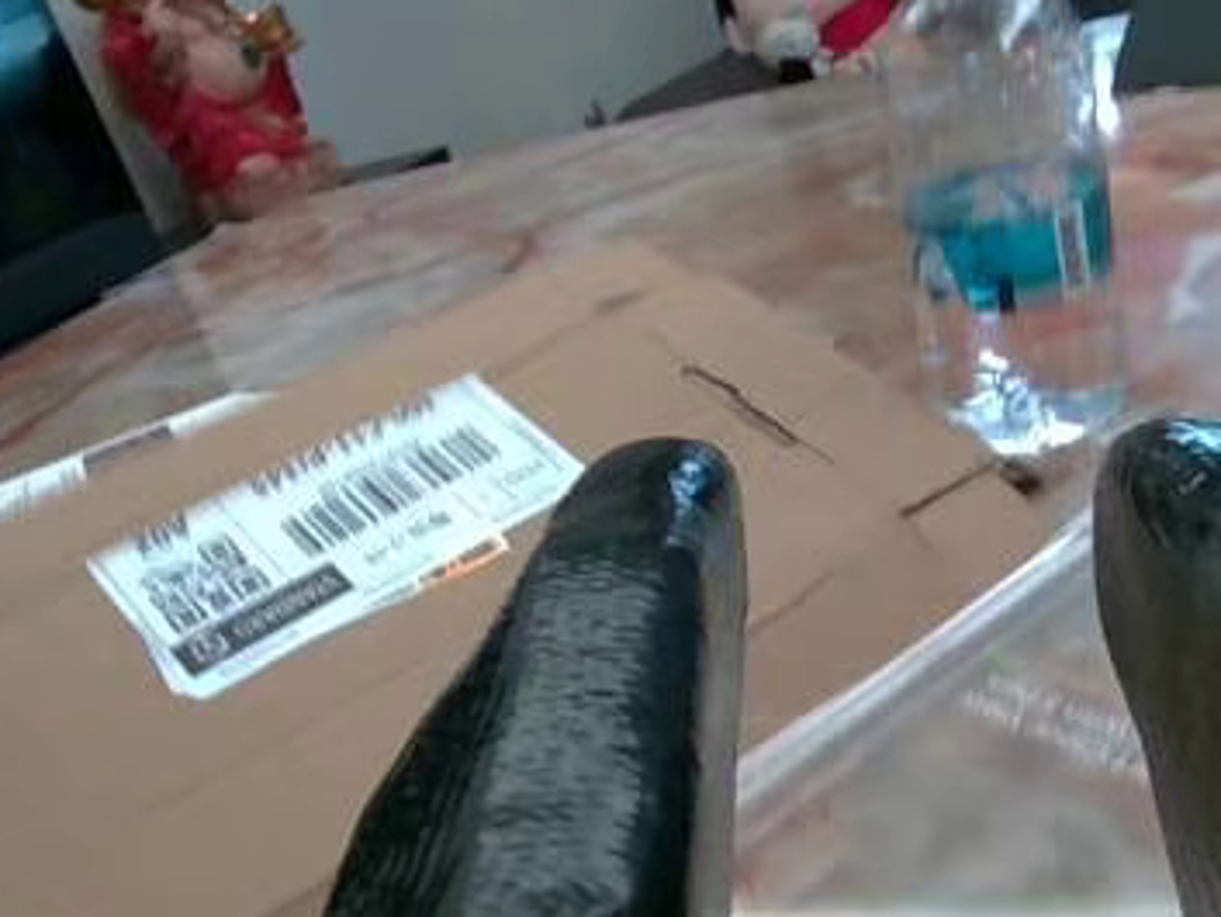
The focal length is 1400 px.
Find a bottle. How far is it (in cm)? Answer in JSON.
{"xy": [980, 60], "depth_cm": 31.5}
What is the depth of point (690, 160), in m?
0.79
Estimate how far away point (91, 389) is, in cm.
66.7
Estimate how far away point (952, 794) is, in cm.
24.6
